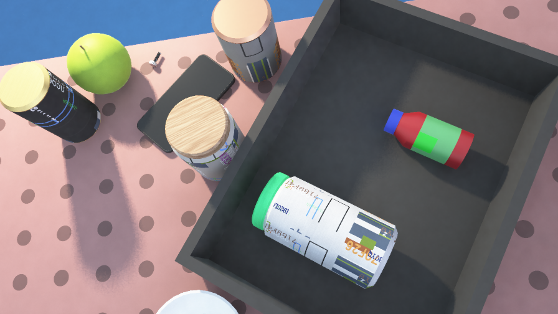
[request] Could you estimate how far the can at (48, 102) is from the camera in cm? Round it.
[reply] 50cm
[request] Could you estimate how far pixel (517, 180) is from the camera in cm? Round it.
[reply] 44cm
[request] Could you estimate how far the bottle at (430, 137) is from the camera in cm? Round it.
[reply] 48cm
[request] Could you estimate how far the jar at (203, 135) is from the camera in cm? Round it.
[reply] 45cm
